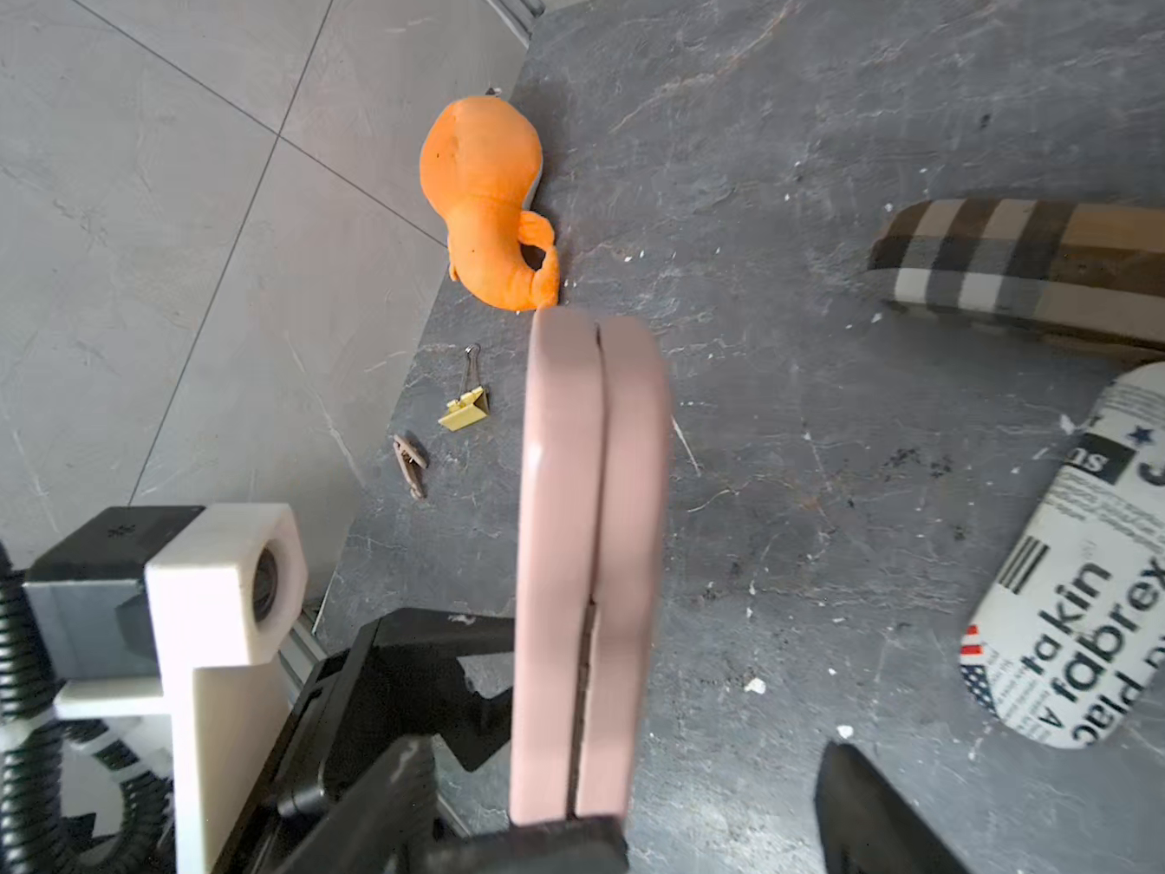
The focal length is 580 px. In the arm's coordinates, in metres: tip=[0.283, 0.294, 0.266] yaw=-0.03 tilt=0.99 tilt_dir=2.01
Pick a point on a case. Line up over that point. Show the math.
Case: at (591, 545)
Spot straight below the gripper: (927, 714)
Offset right in the picture ≈ -0.011 m
Offset up in the picture ≈ 0.035 m
Picture right, in the arm's axes = (cos(yaw), sin(yaw)) = (cos(-0.03), sin(-0.03)) = (1.000, -0.030)
Picture up, in the arm's axes = (-sin(yaw), cos(yaw)) = (0.030, 1.000)
Move = offset right · picture right + offset up · picture up = -0.011 · (1.000, -0.030) + 0.035 · (0.030, 1.000) = (-0.010, 0.035) m
Goal = tip + move = (0.283, 0.294) + (-0.010, 0.035) = (0.273, 0.329) m
Length of the move = √((-0.010)² + 0.035²) = 0.036 m
Lined up before moving (within 0.02 m)? 0.036 ≥ 0.02, so no
